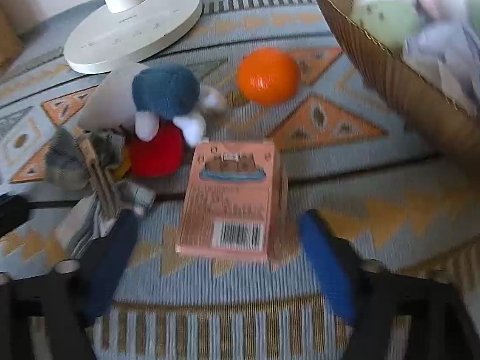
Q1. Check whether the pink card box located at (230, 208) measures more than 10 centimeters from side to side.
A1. No

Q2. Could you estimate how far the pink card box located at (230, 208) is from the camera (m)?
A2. Approx. 0.110 meters

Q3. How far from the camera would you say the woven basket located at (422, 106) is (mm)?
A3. Approx. 77 millimeters

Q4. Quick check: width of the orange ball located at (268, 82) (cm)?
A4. Approx. 3.9 centimeters

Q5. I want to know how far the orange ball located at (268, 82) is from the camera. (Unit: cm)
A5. Approx. 14.3 centimeters

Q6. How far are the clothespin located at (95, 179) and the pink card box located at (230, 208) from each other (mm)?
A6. Approx. 75 millimeters

